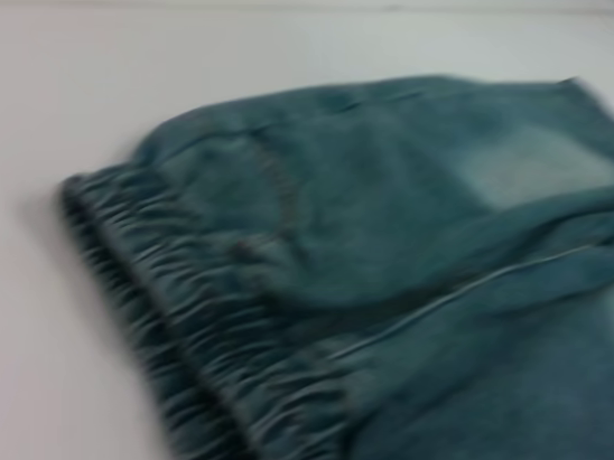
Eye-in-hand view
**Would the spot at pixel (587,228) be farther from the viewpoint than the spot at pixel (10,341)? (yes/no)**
yes

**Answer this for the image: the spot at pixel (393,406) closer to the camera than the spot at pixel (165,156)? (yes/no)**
yes

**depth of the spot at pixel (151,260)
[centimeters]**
28.9

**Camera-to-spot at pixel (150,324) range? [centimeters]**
28.1

